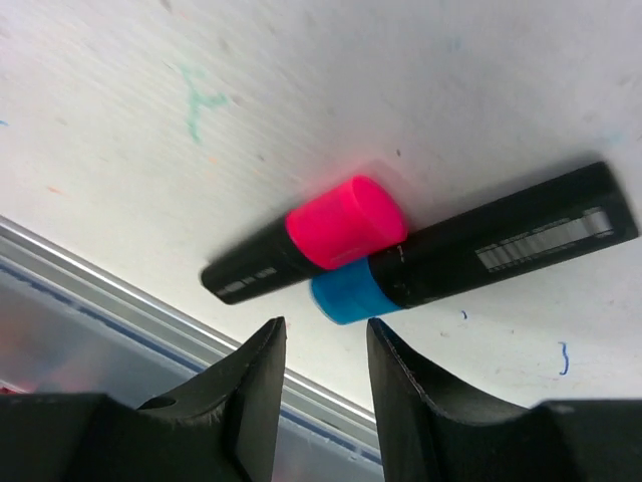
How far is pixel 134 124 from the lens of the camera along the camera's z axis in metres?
0.142

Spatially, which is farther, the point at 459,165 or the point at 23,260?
the point at 23,260

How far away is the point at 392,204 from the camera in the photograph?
12.6 centimetres

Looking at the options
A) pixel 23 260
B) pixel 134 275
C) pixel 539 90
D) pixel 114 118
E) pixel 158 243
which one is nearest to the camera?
pixel 539 90

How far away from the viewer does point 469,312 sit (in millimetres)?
157

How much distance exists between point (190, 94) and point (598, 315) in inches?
6.18

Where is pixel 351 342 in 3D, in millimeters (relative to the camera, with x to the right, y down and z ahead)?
(12, 49, 202)

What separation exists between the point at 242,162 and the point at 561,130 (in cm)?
9.8

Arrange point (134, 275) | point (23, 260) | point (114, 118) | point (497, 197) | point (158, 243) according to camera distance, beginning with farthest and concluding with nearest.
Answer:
1. point (23, 260)
2. point (134, 275)
3. point (158, 243)
4. point (114, 118)
5. point (497, 197)

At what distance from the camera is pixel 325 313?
0.161 m

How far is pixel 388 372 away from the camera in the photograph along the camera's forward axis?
4.24 inches

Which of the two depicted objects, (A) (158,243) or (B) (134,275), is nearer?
(A) (158,243)

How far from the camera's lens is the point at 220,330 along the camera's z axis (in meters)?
0.241

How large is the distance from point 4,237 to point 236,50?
22.3cm

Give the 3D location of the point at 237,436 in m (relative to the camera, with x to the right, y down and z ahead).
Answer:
(-0.018, 0.037, 0.077)

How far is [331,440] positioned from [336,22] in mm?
291

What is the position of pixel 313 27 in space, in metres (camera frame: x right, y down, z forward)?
(-0.004, -0.056, 0.099)

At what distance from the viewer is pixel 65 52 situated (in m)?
0.130

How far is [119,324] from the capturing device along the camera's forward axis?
27.6 cm

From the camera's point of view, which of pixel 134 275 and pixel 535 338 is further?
pixel 134 275

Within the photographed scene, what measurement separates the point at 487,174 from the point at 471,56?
3.3 cm

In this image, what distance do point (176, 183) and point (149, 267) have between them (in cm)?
7.6

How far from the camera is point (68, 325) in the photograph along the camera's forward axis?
31.3 cm
